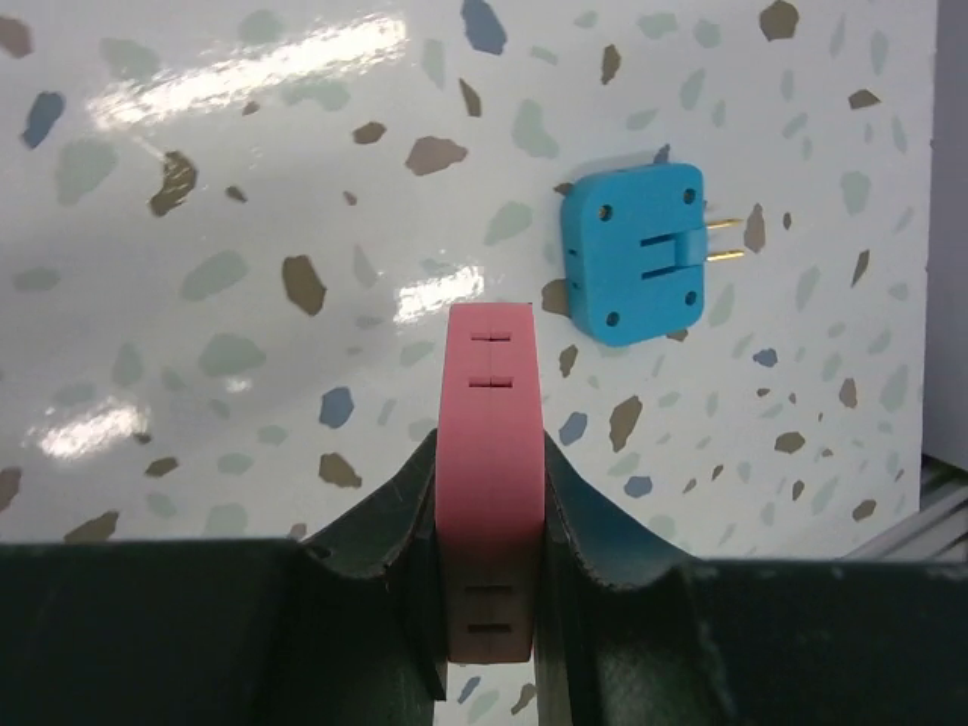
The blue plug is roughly 5.7 centimetres across.
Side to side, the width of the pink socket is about 1.7 centimetres.
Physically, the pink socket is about 6.7 centimetres in length.
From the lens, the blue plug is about 21.6 centimetres away.
